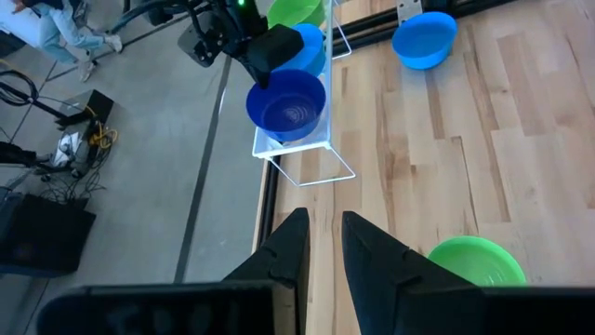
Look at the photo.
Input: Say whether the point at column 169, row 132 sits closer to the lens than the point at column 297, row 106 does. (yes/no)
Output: No.
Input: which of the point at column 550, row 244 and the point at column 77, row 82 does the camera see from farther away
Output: The point at column 77, row 82.
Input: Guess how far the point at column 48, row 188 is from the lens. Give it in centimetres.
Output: 276 cm.
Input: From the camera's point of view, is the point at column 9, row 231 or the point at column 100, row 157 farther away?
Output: The point at column 100, row 157.
